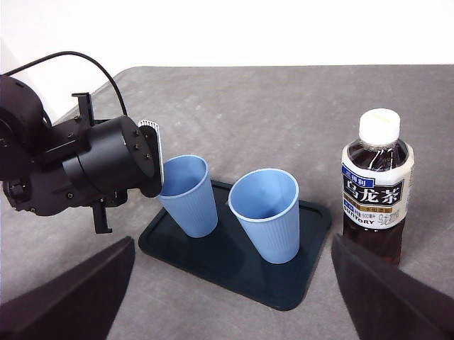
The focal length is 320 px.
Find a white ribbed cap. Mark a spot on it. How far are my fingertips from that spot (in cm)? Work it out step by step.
Where the fingertips would meet: pixel (235, 245), depth ~ 12.3 cm
White ribbed cap: pixel (380, 123), depth ~ 26.3 cm
Forward = object depth - fingertip depth = 26.3 - 12.3 = 14.0 cm
Right of the fingertips ~ 12.0 cm
Down from the fingertips ~ -6.7 cm
Distance = sqrt(forward**2 + right**2 + down**2) = sqrt(14.0**2 + 12.0**2 + (-6.7)**2) = 19.6 cm
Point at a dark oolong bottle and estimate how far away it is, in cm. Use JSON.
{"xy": [379, 161], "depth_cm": 27.1}
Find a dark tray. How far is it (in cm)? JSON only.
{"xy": [223, 258], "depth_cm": 44.3}
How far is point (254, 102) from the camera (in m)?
0.72
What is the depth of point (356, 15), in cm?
65.4
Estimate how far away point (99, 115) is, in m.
0.86
